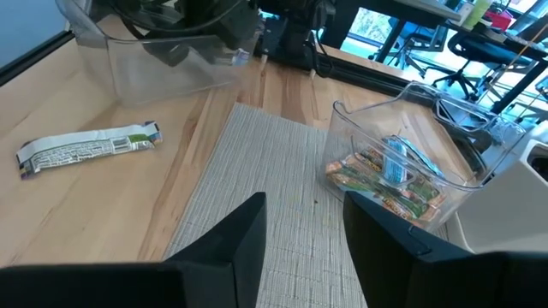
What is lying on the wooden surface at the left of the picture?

A wrapped snack bar

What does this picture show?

A black two-fingered gripper is above a wooden table that holds a grey mat, a wrapped bar and clear plastic bins.

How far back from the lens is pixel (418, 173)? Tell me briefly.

About 11.0 in.

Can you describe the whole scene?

A wooden tabletop is seen from behind a gripper's two black fingers, with a woven grey mat in the middle and a wrapped bar to its left. A clear bin on the right holds several wrapped items, and another clear bin at the upper left has dark things in or behind it. Office chairs and desks stand near bright windows in the background.

